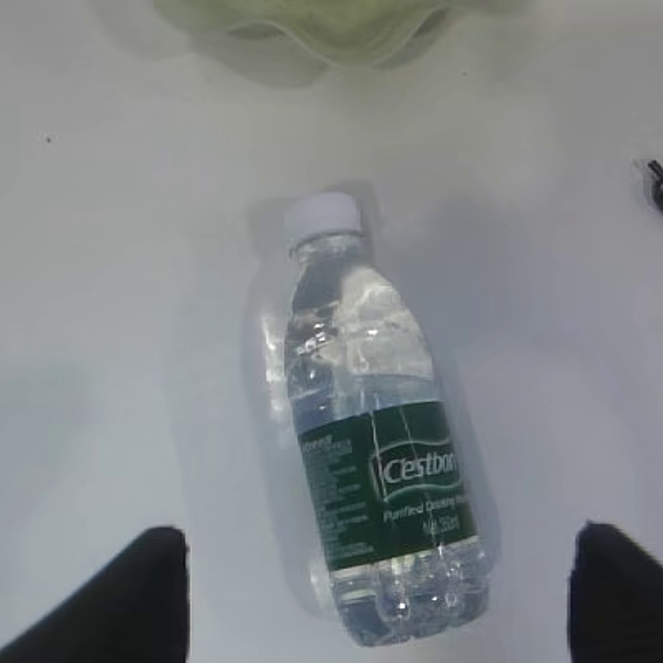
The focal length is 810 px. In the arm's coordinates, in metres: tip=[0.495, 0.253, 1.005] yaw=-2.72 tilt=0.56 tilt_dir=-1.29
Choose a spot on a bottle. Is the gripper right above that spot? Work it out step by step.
Bottle: at (404, 553)
Spot straight below the gripper: (332, 546)
Gap right in the image ≈ 0.026 m
Gap up in the image ≈ -0.002 m
Image right, in the arm's axes = (cos(yaw), sin(yaw)) = (cos(-2.72), sin(-2.72)) = (-0.912, -0.409)
Image up, in the arm's axes = (-sin(yaw), cos(yaw)) = (0.409, -0.912)
Move = gap right × image right + gap up × image up = 0.026 × (-0.912, -0.409) + (-0.002) × (0.409, -0.912) = (-0.025, -0.009) m
New position = tip + move = (0.495, 0.253) + (-0.025, -0.009) = (0.470, 0.244) m
Length of the move = √((-0.025)² + (-0.009)²) = 0.027 m
Lined up (within 0.02 m)? 0.027 ≥ 0.02, so no
